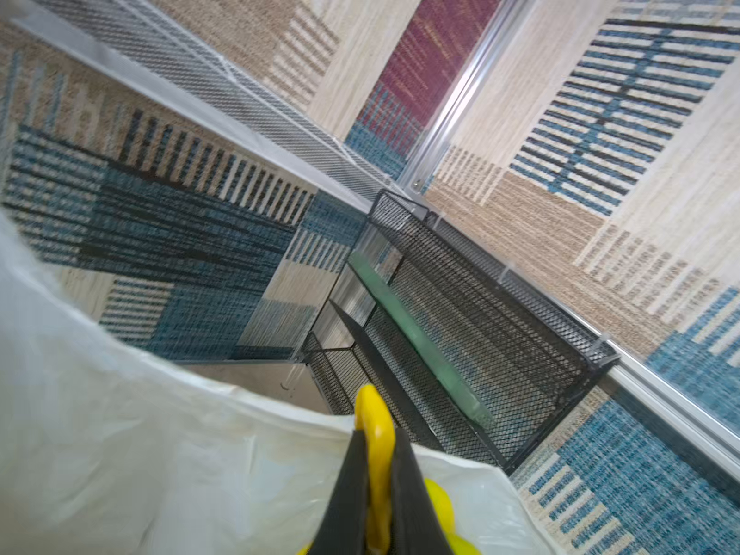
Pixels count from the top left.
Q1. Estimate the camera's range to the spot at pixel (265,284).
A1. From the viewpoint of this photo, the spot at pixel (265,284) is 22.4 inches away.

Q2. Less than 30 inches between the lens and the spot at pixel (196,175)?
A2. yep

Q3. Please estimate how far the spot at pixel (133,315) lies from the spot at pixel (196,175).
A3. The distance from the spot at pixel (133,315) to the spot at pixel (196,175) is 8.8 inches.

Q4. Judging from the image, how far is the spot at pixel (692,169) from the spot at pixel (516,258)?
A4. Going straight from the spot at pixel (692,169) to the spot at pixel (516,258) covers 8.0 inches.

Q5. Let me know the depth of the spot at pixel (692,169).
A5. The distance between the lens and the spot at pixel (692,169) is 13.0 inches.

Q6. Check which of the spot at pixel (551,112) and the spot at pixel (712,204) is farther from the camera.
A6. Of the two, the spot at pixel (551,112) and the spot at pixel (712,204), the farther is the spot at pixel (551,112).

